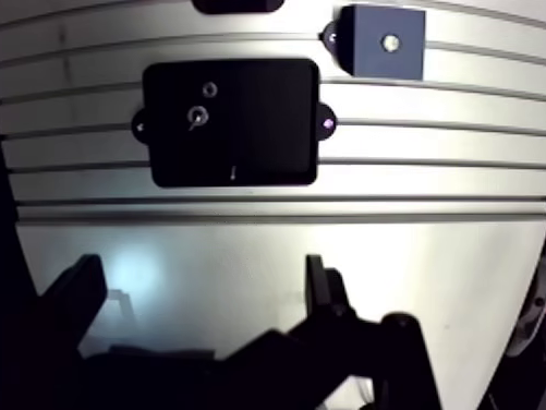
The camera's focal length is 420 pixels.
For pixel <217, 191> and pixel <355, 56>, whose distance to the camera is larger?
Pixel <217, 191>.

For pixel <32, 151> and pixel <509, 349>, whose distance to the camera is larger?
Pixel <509, 349>.

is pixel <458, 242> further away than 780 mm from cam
Nope.

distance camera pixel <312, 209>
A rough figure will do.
537 mm.

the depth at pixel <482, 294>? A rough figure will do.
590 mm.

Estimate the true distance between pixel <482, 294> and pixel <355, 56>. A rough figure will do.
431 mm.

